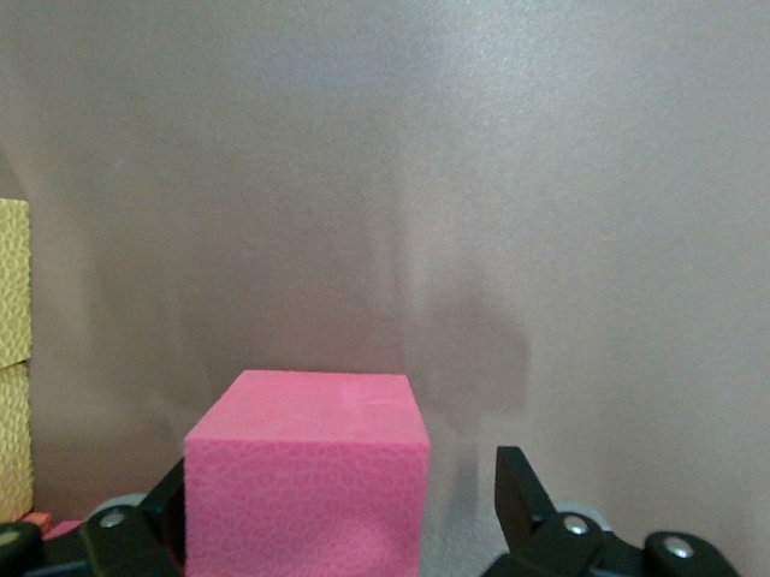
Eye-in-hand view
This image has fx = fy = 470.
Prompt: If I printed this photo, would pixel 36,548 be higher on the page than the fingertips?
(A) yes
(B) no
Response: (B)

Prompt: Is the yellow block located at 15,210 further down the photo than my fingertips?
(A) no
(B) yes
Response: (A)

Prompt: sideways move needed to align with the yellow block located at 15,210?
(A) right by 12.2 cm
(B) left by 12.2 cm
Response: (B)

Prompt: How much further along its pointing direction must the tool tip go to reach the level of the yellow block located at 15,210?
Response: 0.7 cm

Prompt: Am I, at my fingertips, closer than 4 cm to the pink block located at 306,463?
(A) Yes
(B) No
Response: (B)

